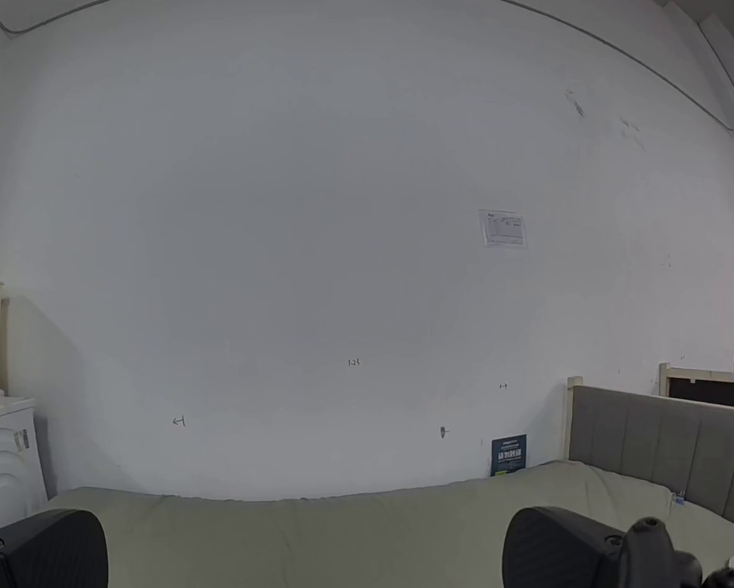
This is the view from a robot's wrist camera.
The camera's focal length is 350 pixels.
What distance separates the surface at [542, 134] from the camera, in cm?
About 156.6 cm

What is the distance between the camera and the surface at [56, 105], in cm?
About 113.8 cm

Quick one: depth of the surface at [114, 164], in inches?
About 45.9 in

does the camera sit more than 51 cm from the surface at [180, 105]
Yes

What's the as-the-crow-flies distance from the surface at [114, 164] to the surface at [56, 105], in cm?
About 63.5 cm

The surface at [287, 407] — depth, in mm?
About 1156 mm

